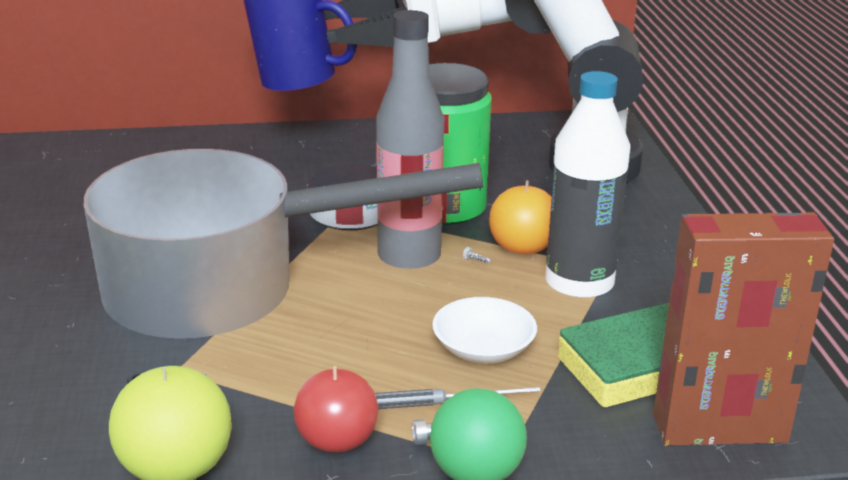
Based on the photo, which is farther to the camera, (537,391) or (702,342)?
(537,391)

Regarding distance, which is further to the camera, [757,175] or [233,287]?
[757,175]

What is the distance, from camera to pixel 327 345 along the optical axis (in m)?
0.92

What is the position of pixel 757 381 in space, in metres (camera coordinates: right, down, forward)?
(0.236, 0.100, 0.789)

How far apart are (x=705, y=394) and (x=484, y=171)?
0.38 meters

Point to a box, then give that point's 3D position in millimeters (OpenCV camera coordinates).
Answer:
(739, 326), at (216, 59, 765)

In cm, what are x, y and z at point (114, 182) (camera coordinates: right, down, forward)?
(-27.4, -5.1, 98.7)

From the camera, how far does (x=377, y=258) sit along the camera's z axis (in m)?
1.04

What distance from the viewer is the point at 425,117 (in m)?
0.96

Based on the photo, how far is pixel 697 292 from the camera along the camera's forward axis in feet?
2.46

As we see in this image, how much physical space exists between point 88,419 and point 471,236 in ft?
1.35

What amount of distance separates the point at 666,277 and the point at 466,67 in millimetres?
279

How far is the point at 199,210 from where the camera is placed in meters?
1.05

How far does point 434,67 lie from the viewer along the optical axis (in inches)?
42.68

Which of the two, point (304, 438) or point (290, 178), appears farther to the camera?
point (290, 178)

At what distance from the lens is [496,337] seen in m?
0.93

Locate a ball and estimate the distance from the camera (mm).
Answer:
(478, 435), 736 mm

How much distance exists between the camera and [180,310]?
0.91 metres

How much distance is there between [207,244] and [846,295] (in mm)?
2071
